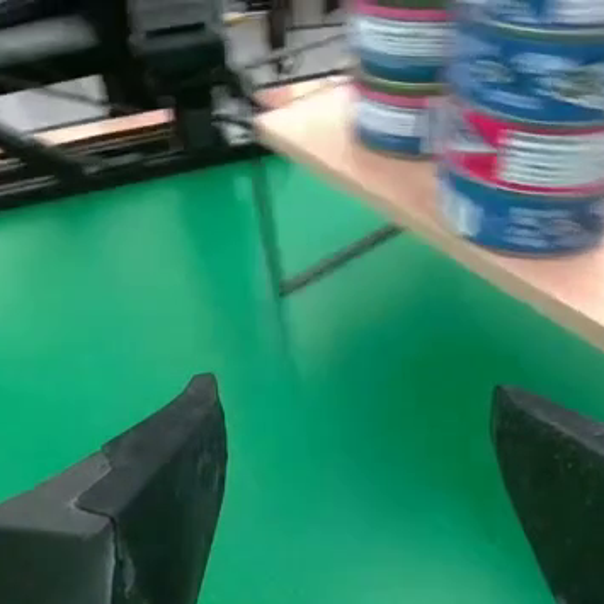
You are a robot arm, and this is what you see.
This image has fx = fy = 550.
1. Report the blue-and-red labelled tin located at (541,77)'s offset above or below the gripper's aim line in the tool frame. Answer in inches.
up: 2.5 inches
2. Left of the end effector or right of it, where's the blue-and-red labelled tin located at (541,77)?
right
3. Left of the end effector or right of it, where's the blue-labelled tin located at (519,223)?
right
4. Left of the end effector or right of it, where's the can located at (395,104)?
right
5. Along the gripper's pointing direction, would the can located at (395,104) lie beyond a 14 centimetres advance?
yes
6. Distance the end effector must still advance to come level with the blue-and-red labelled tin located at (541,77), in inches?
4.1 inches
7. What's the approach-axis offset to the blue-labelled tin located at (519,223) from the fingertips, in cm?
12.7 centimetres
